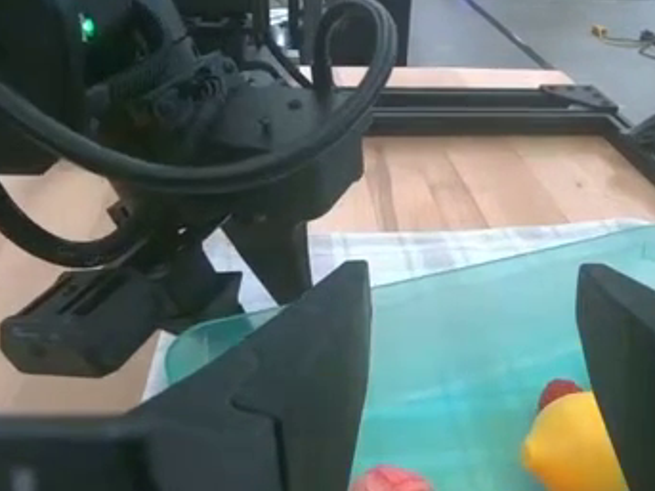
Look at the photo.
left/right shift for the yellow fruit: Right 0.053 m
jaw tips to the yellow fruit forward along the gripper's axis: 0.091 m
